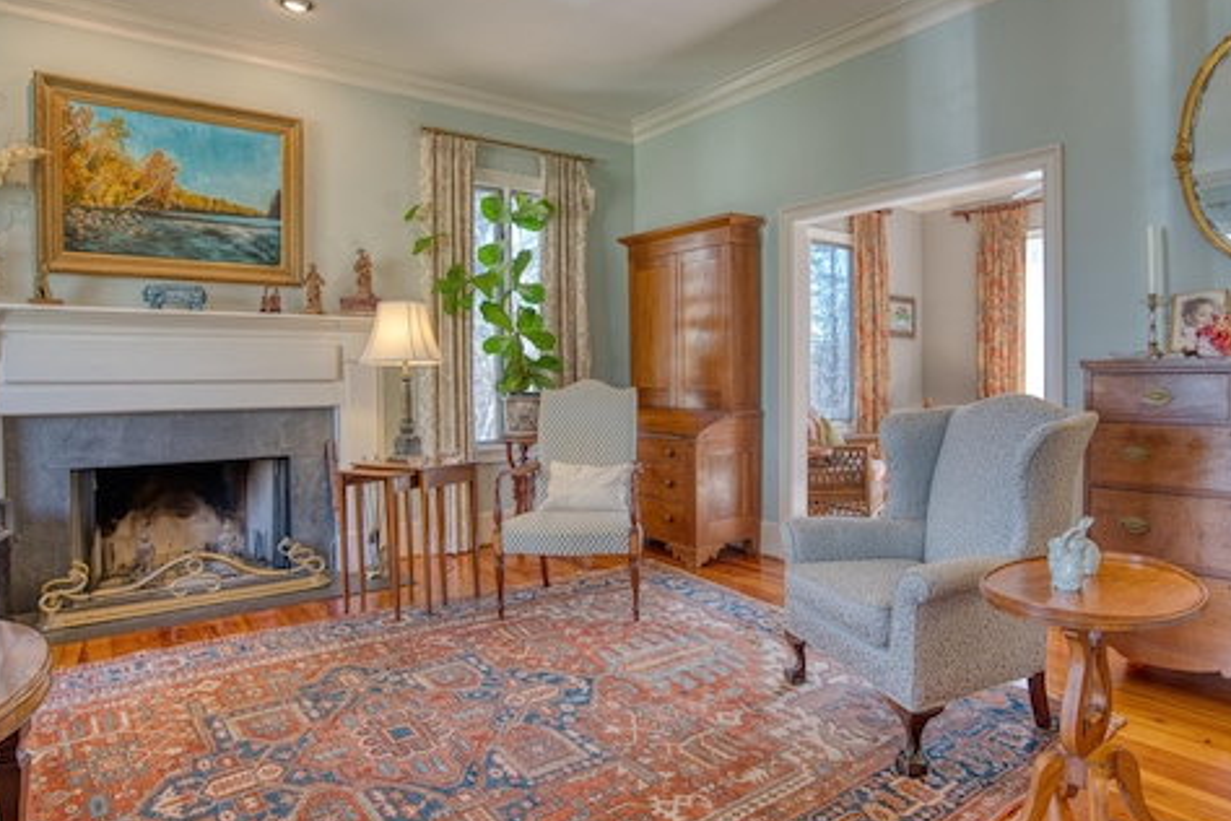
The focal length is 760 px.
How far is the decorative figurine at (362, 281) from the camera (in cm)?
455.5
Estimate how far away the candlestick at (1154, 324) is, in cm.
293.0
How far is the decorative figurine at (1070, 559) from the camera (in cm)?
184.5
